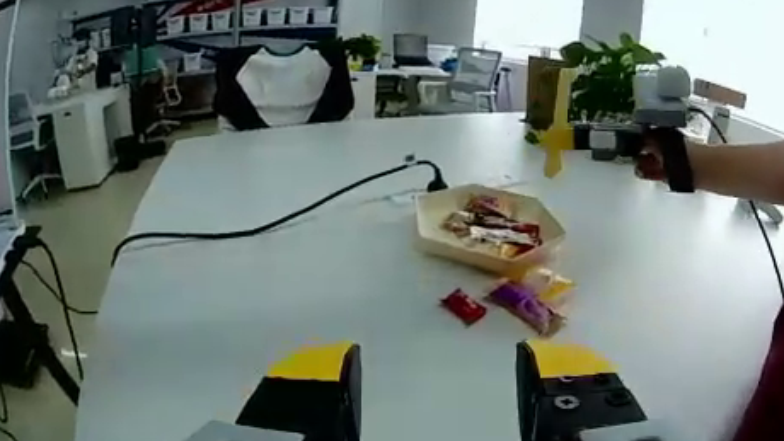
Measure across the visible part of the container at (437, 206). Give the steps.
Physical span ≈ 20.5 cm
Edges: (416, 210), (558, 246)
Apparent span = sqrt((558 - 416)^2 + (246 - 210)^2) = 146 px
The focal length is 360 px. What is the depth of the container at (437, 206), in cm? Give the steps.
Depth = focal length * physical span / apparent span = 360 * 20.5 / 146 = 50.5 cm
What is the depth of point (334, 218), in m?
0.510
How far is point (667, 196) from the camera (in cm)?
70.3
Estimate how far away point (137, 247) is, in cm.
36.3
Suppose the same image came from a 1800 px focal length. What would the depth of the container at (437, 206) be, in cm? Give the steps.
Depth = focal length * physical span / apparent span = 1800 * 20.5 / 146 = 252.7 cm
